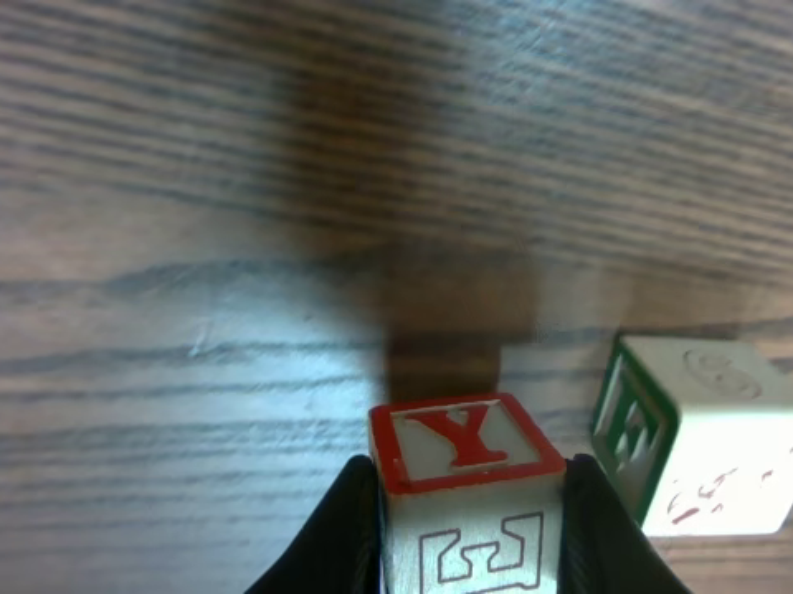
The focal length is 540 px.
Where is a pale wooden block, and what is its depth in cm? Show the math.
Pixel: (470, 462)
Endpoints: (385, 495), (560, 492)
Span in pixels = sqrt((560 - 385)**2 + (495 - 492)**2) = 175 px
Real span ~ 2.8 cm
Depth = focal length * real span / span in pixels = 540 * 2.8 / 175 = 8.6 cm
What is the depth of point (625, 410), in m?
0.11
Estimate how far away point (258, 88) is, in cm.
8.8
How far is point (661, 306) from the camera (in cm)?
11.5
